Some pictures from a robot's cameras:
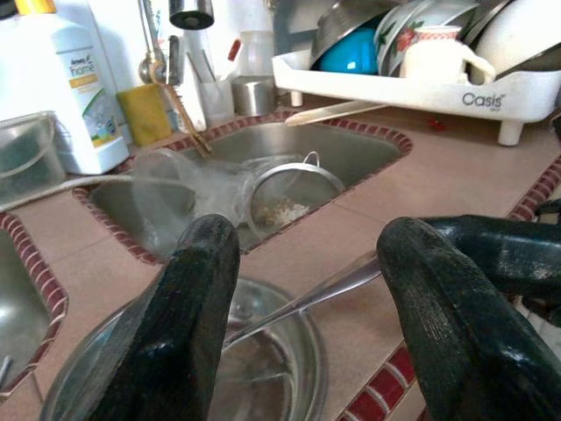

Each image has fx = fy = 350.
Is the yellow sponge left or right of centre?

left

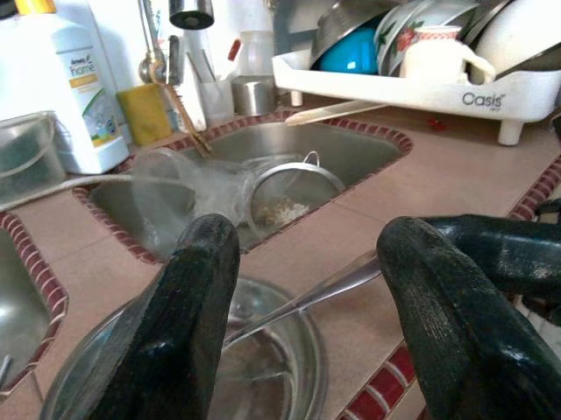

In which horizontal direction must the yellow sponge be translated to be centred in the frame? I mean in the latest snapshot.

right

